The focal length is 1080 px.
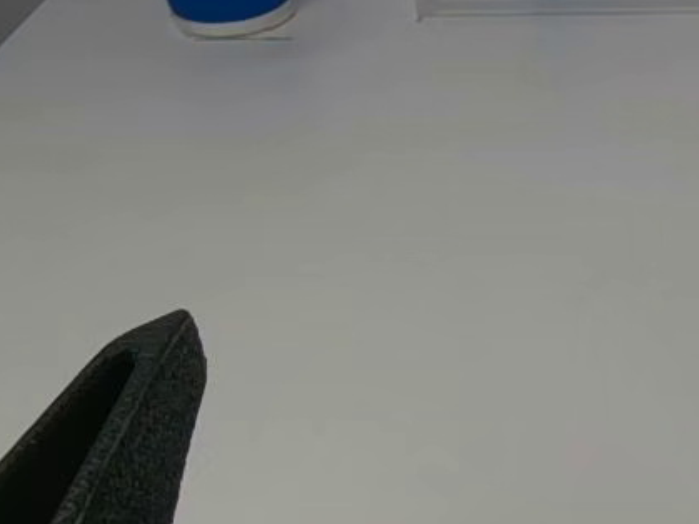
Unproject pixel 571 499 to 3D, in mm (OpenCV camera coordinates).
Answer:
(59, 63, 277)

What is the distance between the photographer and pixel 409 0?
0.559 metres

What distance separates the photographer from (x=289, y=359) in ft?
1.126

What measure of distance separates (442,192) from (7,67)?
243mm

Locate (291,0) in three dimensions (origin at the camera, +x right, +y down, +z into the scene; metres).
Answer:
(-0.025, -0.125, 0.552)

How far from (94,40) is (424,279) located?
26.5 cm

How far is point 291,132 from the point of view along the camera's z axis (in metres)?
0.461

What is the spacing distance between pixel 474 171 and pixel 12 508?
1.108 feet

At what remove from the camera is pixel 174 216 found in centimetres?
42.1

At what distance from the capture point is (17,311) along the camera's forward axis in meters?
0.386

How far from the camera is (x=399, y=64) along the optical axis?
1.647 ft

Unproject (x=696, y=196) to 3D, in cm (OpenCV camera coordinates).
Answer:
(12.8, -2.5, 38.4)

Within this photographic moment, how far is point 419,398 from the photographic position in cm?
31.9

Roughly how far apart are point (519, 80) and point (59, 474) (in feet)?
1.322

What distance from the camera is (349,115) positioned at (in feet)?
1.536

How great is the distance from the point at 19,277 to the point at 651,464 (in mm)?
233

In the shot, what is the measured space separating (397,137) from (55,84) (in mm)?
170

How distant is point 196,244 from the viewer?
40.4 cm
